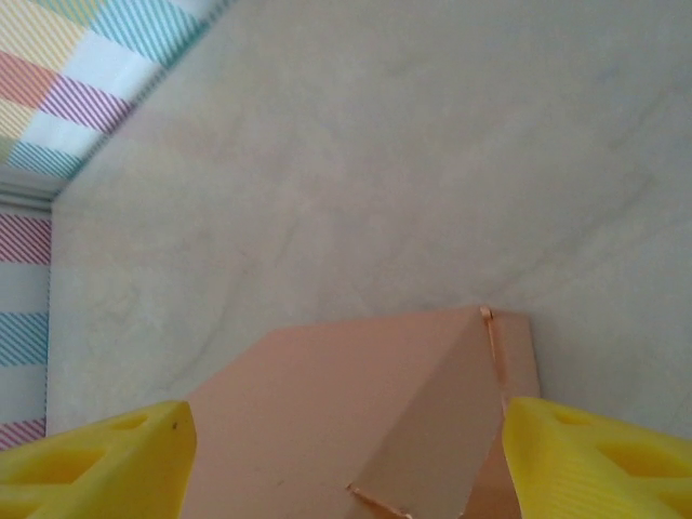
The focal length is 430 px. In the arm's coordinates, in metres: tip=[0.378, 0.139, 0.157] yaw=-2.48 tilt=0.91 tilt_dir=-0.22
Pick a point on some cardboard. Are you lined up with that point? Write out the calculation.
Cardboard: at (363, 418)
Where the gripper would land if lowered vertically: (524, 382)
Error right in the image ≈ -0.026 m
Error up in the image ≈ -0.007 m
Image right, in the arm's axes = (cos(yaw), sin(yaw)) = (cos(-2.48), sin(-2.48)) = (-0.789, -0.614)
Image up, in the arm's axes = (-sin(yaw), cos(yaw)) = (0.614, -0.789)
Move = error right × image right + error up × image up = -0.026 × (-0.789, -0.614) + (-0.007) × (0.614, -0.789) = (0.016, 0.021) m
Target = tip + move = (0.378, 0.139) + (0.016, 0.021) = (0.394, 0.160) m
Distance to move = √(0.016² + 0.021²) = 0.026 m
Lined up (within 0.02 m)? 0.026 ≥ 0.02, so no
